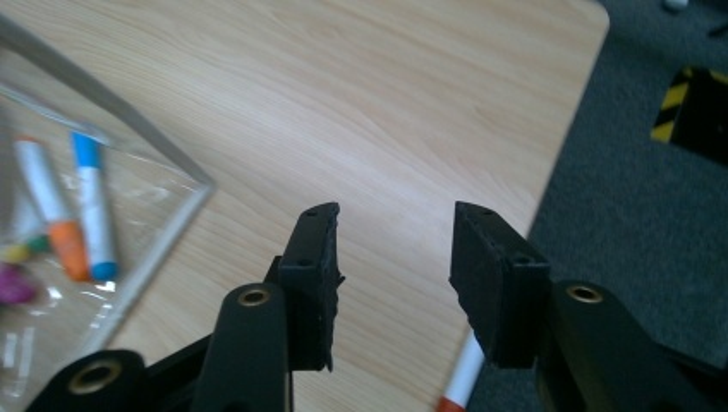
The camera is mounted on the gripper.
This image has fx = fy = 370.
[request] Judging from the image, how far is the spot at pixel (634, 191) from the marker at (461, 378)? (in cm) Reply in plain English.
[reply] Looks like 105.6 centimeters.
[request] Judging from the image, how far is the spot at pixel (177, 325) from the spot at pixel (555, 69)? (in cm) Reply in plain English.
[reply] Looks like 38.5 centimeters.
[request] Judging from the image, how far is the spot at pixel (285, 52) from the spot at pixel (184, 380)? (in cm) Reply in plain English.
[reply] Looks like 33.4 centimeters.
